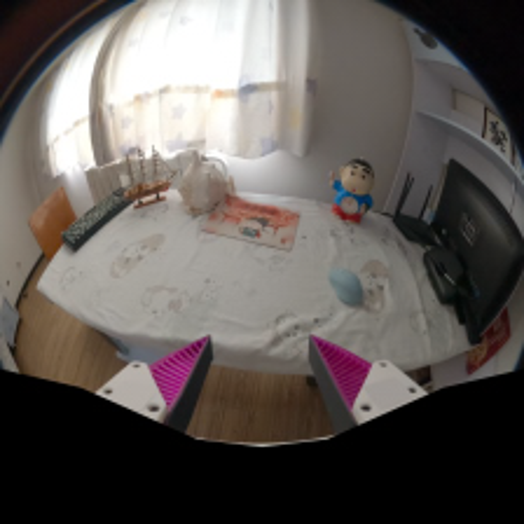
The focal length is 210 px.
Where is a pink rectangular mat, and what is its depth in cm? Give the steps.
Position in the image: (251, 223)
Opposite edges: (214, 212), (296, 231)
Span in the image = sqrt((296 - 214)**2 + (231 - 212)**2) = 84 px
Actual span ~ 26.1 cm
Distance = focal length * actual span / span in the image = 210 * 26.1 / 84 = 65.2 cm
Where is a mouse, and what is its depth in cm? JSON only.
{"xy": [352, 284], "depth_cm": 42.0}
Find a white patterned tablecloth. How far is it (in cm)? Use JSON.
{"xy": [211, 293], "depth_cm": 41.7}
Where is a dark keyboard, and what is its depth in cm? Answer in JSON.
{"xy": [99, 221], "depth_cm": 51.6}
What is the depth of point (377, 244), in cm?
58.2
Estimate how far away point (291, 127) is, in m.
0.700
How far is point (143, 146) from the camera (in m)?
0.733
